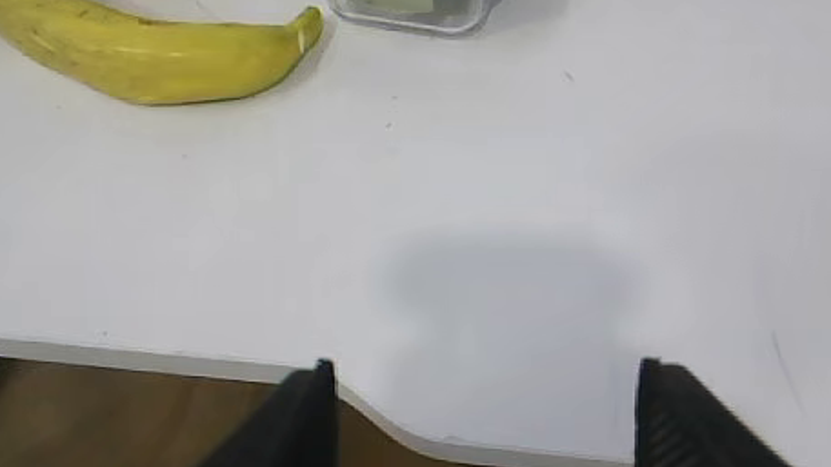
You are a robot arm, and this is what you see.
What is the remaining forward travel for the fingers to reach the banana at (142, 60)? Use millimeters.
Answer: roughly 311 millimeters
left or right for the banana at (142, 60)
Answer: left
